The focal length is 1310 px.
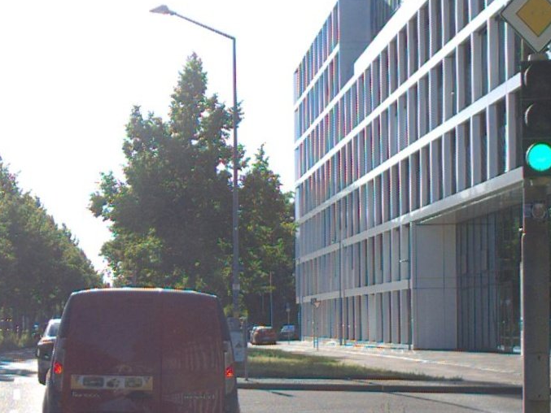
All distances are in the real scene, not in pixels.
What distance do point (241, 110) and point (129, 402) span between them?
44.2m

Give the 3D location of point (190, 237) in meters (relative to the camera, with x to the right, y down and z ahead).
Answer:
(-3.36, 1.18, 51.92)

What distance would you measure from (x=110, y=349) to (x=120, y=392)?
349 millimetres

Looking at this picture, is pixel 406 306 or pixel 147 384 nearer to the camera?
pixel 147 384

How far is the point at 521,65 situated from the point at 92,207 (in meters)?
18.3

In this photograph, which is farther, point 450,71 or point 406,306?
point 406,306

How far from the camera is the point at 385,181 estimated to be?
79.3 m

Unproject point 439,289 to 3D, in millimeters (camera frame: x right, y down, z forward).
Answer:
(8734, 4197, 70566)

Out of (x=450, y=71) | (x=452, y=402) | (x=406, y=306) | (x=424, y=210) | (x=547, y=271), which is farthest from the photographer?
(x=406, y=306)

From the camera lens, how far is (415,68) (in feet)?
235

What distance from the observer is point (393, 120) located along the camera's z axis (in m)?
76.9

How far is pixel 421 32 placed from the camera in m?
69.1

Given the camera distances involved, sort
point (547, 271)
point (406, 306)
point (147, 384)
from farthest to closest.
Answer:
point (406, 306) > point (547, 271) > point (147, 384)

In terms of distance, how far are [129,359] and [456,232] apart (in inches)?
2398

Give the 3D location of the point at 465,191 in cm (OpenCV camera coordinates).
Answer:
(843, -62, 5922)

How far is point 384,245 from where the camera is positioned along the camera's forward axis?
7899cm

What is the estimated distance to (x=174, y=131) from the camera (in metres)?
55.6

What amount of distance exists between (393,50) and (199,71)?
78.8 feet

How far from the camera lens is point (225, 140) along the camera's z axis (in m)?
54.4

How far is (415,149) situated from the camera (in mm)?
70634

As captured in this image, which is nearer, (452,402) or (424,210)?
(452,402)

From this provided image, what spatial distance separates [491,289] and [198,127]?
2327cm

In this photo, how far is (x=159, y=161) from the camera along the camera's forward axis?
172ft
